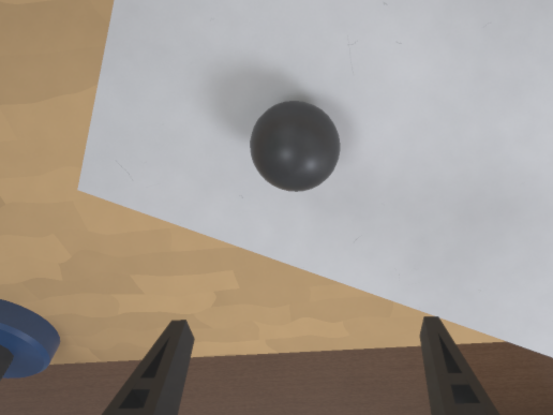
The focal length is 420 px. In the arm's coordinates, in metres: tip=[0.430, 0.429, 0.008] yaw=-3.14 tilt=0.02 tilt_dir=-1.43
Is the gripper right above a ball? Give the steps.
Ball: pixel (295, 146)
Spot straight below the gripper: (314, 172)
Offset right in the image ≈ -0.008 m
Offset up in the image ≈ 0.013 m
Image right, in the arm's axes = (cos(yaw), sin(yaw)) = (cos(-3.14), sin(-3.14)) = (-1.000, -0.002)
Image up, in the arm's axes = (-sin(yaw), cos(yaw)) = (0.002, -1.000)
Move = offset right × image right + offset up × image up = -0.008 × (-1.000, -0.002) + 0.013 × (0.002, -1.000) = (0.008, -0.013) m
Goal = tip + move = (0.430, 0.429) + (0.008, -0.013) = (0.438, 0.416) m
Distance to move = √(0.008² + (-0.013)²) = 0.015 m
Lined up (within 0.02 m)? 0.015 < 0.02, so yes
